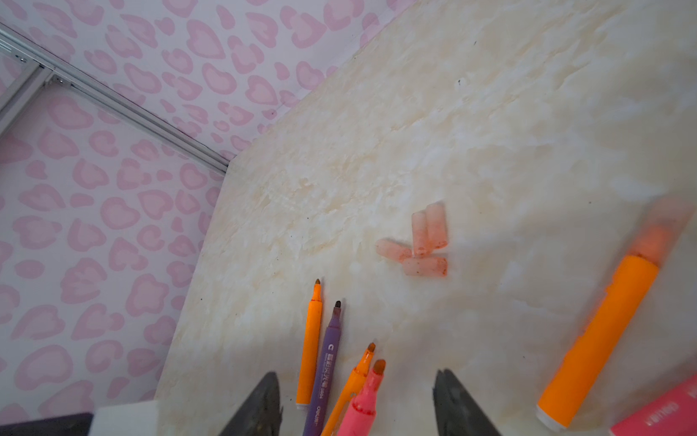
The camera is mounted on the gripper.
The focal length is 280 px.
Q: How far is the held pen at pixel 356,423 from me, looking through this camera?
A: 5.7 in
Q: How far is pixel 75,173 from me, looking through this camera?
A: 24.6 in
Q: How far is pixel 86,18 from me, looking through this camera?
A: 22.0 in
Q: How far is pixel 495,372 from me, looking through this camera?
A: 7.2 in
Q: How far is pixel 534,143 from me, looking through this camera?
A: 8.9 in
